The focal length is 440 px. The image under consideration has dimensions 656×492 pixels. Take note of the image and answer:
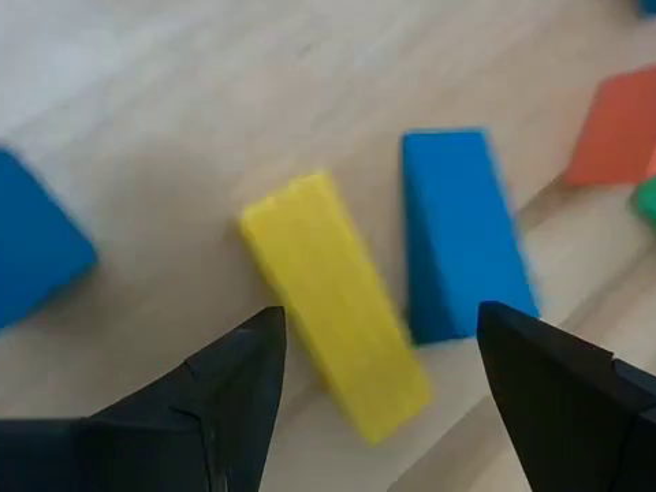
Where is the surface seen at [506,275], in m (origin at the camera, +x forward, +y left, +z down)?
(0.122, -0.049, 0.008)

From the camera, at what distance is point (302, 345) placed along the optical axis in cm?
12.6

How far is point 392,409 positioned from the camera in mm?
119

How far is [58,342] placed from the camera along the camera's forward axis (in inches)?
4.08

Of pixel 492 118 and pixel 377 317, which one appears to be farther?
pixel 492 118

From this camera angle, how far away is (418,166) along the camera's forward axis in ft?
0.408

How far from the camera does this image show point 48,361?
0.339 feet

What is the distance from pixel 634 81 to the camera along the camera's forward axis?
140 mm

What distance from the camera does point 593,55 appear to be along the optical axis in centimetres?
14.9

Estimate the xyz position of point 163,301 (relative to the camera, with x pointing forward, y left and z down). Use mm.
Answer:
(111, 41, 14)

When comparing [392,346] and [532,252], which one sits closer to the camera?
[392,346]

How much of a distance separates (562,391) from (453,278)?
5.3 cm

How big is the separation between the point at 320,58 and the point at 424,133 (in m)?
0.035

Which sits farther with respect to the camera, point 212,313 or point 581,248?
point 581,248

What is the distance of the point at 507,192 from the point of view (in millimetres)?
144

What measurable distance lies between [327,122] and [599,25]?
4.16 inches

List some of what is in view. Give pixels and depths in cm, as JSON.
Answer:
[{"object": "yellow bar", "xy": [335, 304], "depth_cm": 11.0}, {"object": "blue bar", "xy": [462, 234], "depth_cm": 12.1}]

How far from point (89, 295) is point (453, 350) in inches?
4.26
